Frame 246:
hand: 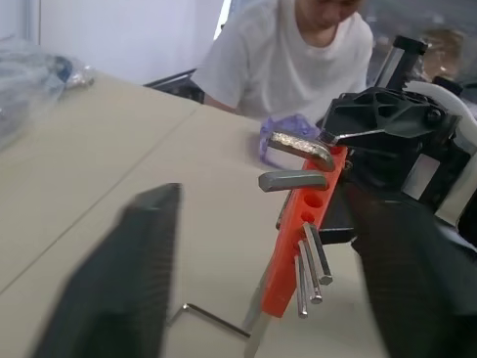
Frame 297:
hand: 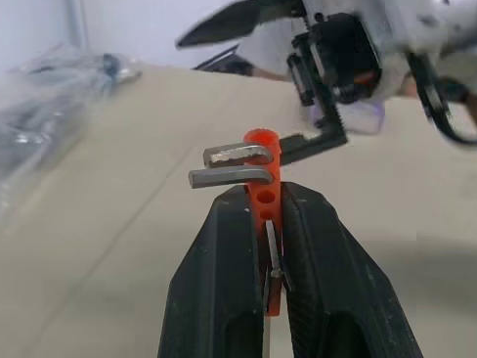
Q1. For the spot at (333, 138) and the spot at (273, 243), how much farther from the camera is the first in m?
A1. Relative to the spot at (273, 243), the spot at (333, 138) is further back by 0.136 m.

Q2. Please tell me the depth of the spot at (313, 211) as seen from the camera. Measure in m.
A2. Judging by eye, the spot at (313, 211) is 0.079 m from the camera.

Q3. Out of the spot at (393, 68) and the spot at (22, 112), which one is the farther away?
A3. When the spot at (393, 68) and the spot at (22, 112) are compared by camera distance, the farther is the spot at (22, 112).

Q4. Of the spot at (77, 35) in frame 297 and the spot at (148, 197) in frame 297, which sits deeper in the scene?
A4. Comparing the spot at (77, 35) in frame 297 with the spot at (148, 197) in frame 297, the object at greater depth is the spot at (77, 35) in frame 297.

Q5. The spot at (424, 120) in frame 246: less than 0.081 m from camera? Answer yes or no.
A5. no

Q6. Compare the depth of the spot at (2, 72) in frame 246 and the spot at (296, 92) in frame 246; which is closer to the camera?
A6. When the spot at (2, 72) in frame 246 and the spot at (296, 92) in frame 246 are compared by distance to the camera, the closer is the spot at (2, 72) in frame 246.

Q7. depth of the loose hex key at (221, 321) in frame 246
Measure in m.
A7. Along the camera's viewing axis, the loose hex key at (221, 321) in frame 246 is 0.315 m out.

